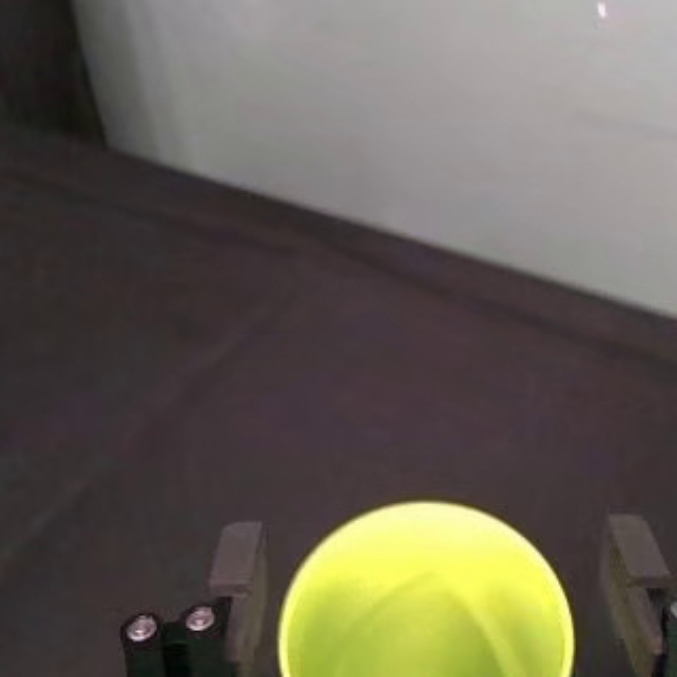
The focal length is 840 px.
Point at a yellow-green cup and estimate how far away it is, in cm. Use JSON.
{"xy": [426, 610], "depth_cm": 21.6}
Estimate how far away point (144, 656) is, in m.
0.147
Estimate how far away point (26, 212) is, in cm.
52.1
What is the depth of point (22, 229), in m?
0.505
